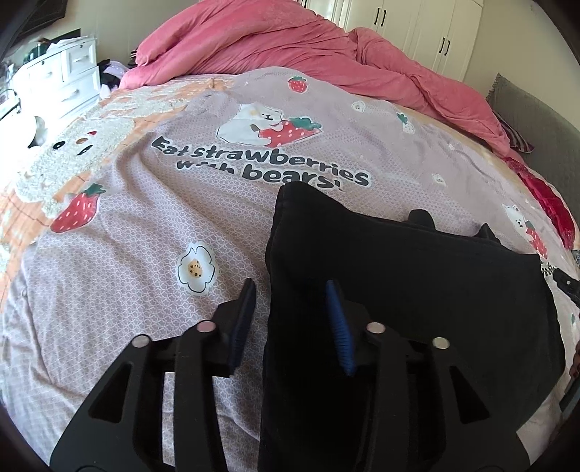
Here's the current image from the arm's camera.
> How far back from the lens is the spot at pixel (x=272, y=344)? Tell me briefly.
4.1 inches or so.
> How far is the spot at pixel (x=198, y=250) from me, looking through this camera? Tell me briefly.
Approximately 5.5 inches.
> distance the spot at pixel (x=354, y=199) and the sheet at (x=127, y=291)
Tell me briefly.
My estimate is 8.4 inches.
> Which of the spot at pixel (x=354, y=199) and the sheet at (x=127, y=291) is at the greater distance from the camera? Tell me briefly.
The spot at pixel (x=354, y=199) is the farther one.
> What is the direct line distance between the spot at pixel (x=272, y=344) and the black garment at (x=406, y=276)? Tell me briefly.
I'd say 4.1 inches.
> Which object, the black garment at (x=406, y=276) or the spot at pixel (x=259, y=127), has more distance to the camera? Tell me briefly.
The spot at pixel (x=259, y=127) sits farther back.
